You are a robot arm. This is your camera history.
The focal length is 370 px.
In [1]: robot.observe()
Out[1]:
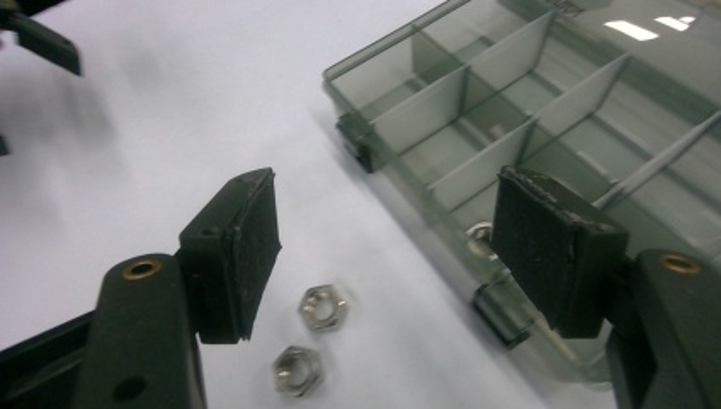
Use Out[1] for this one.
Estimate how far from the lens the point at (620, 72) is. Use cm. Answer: The z-distance from the camera to the point at (620, 72) is 19.3 cm.
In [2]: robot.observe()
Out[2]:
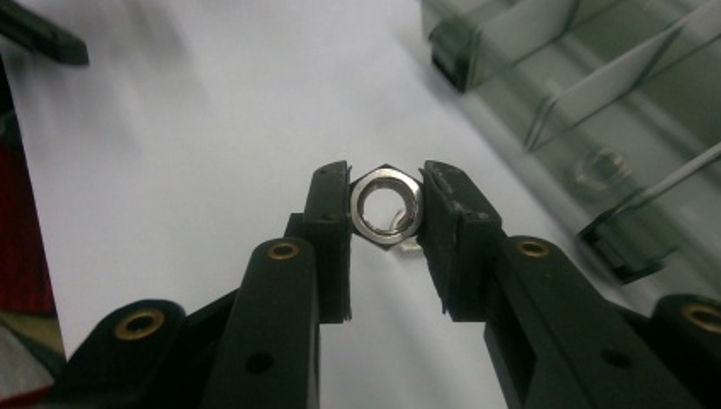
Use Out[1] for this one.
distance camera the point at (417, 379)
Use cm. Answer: Along the camera's viewing axis, the point at (417, 379) is 16.9 cm out.
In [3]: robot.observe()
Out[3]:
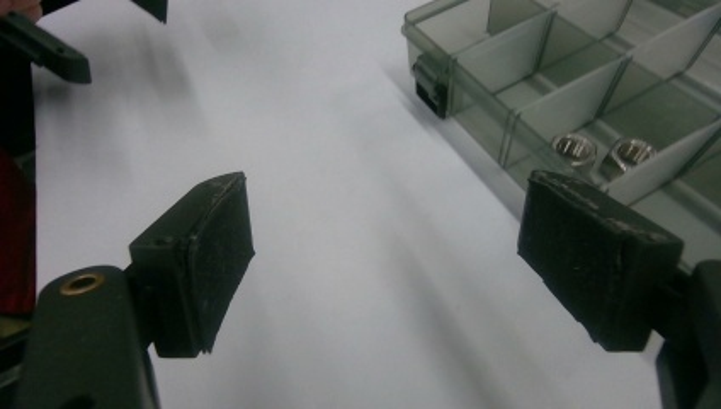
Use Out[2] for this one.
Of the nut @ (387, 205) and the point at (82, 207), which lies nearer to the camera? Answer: The nut @ (387, 205) and the point at (82, 207) differ in depth, and the closer of them is the nut @ (387, 205).
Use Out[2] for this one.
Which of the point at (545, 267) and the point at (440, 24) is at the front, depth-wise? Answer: Weighing the point at (545, 267) against the point at (440, 24) for camera distance, the nearer is the point at (545, 267).
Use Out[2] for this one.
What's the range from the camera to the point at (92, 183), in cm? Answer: The estimated depth of the point at (92, 183) from the camera is 22.6 cm.
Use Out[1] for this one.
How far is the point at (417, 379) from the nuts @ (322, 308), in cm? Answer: The actual distance between the point at (417, 379) and the nuts @ (322, 308) is close to 5.7 cm.
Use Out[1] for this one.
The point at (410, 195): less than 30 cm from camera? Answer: yes
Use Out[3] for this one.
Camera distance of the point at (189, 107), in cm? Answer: The point at (189, 107) lies at roughly 26.7 cm from the camera.
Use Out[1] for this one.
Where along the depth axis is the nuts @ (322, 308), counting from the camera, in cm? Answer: The distance from the camera to the nuts @ (322, 308) comes out to 19.0 cm.
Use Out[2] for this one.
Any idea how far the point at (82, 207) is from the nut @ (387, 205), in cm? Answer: The estimated distance from the nut @ (387, 205) to the point at (82, 207) is 18.3 cm.
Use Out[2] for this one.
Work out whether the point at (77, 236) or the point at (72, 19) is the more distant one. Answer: Comparing the point at (72, 19) and the point at (77, 236), the more distant object is the point at (72, 19).
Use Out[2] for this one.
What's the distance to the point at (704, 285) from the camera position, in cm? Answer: Relative to the camera, the point at (704, 285) sits at a depth of 12.5 cm.
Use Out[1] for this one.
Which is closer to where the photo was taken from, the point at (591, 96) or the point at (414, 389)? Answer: Between the point at (414, 389) and the point at (591, 96), the nearer to the camera turns out to be the point at (414, 389).
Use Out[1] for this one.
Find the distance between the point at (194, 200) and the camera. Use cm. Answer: Seen from the camera, the point at (194, 200) lies at a depth of 23.5 cm.
